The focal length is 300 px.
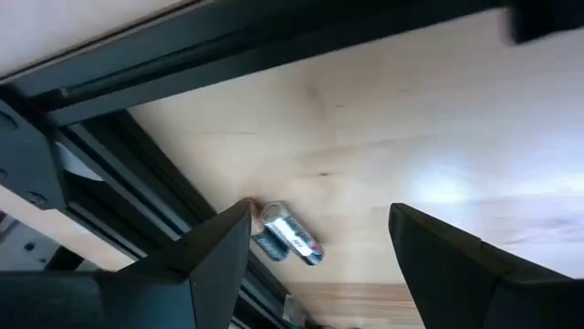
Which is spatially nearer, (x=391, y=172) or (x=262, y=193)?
(x=391, y=172)

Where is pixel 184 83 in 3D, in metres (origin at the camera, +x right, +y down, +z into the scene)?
(-0.035, -0.027, 0.095)

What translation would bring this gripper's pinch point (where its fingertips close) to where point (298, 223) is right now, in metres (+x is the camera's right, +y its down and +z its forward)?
(-0.008, 0.012, 0.058)

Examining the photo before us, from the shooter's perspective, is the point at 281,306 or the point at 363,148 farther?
the point at 281,306

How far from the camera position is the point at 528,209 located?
5.49 inches

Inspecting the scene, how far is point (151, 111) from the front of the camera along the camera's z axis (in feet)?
0.42

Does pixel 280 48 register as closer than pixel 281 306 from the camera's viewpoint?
Yes

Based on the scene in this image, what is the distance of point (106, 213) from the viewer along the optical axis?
17.4 cm

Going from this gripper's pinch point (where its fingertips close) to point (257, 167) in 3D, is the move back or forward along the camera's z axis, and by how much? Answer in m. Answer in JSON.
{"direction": "forward", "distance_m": 0.036}

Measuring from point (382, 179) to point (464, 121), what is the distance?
1.73 inches

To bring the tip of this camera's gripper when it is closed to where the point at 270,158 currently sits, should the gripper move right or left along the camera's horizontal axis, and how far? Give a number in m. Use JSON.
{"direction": "left", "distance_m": 0.022}

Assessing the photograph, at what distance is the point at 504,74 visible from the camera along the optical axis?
9.3cm

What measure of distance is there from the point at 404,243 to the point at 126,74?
0.11m

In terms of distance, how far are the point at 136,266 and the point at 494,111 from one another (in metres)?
0.12

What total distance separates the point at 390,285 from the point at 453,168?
0.454ft

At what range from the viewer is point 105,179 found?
13.7 cm

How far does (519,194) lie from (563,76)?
0.06 metres

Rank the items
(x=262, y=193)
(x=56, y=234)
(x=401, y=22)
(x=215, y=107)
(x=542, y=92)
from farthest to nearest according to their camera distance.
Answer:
(x=56, y=234)
(x=262, y=193)
(x=215, y=107)
(x=542, y=92)
(x=401, y=22)

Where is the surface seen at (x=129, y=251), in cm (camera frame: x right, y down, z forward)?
(-11.1, 5.6, 19.6)

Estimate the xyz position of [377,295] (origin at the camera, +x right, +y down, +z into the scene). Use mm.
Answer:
(70, 109, 251)

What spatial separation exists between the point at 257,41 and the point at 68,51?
69 millimetres

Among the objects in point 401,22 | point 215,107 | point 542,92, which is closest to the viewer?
point 401,22

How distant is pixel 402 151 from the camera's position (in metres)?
0.12

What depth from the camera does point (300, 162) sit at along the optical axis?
0.14 meters

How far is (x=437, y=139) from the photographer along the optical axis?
11.6cm

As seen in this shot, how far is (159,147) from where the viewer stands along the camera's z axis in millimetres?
143

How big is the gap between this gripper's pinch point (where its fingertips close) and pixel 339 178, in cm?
3.8
